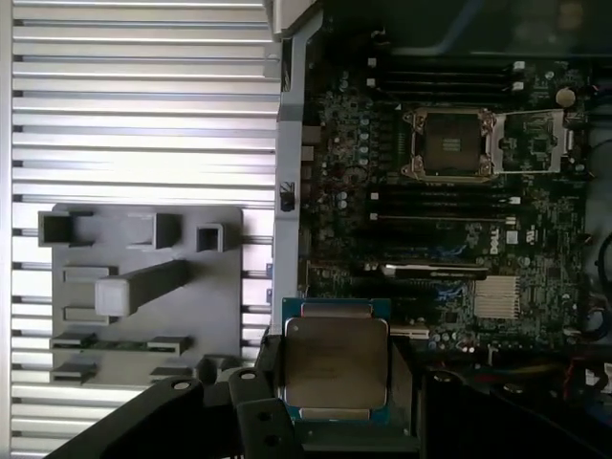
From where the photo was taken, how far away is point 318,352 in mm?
157

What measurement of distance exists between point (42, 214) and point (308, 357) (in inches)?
14.45

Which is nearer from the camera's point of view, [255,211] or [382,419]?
[382,419]

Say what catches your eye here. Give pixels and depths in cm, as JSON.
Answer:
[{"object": "cpu", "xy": [335, 363], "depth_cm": 15.7}, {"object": "socket", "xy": [451, 143], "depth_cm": 39.2}]

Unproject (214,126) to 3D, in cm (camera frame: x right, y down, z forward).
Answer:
(-10.3, -12.0, 42.3)

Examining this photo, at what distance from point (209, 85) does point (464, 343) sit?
0.395m

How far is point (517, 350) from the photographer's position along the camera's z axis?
397 millimetres

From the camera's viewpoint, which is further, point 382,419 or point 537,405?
point 382,419

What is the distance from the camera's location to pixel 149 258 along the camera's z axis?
1.393ft

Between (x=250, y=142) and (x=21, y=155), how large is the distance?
0.880ft

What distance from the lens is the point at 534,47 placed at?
1.209 ft

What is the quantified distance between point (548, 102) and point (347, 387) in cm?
38.8

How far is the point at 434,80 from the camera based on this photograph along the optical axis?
391 millimetres

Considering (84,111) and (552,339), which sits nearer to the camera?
(552,339)

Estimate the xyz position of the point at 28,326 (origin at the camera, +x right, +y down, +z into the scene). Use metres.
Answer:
(-0.329, 0.109, 0.441)

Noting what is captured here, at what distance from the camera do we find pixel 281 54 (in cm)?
26.3

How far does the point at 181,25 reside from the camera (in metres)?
0.420

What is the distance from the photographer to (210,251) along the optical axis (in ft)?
1.386
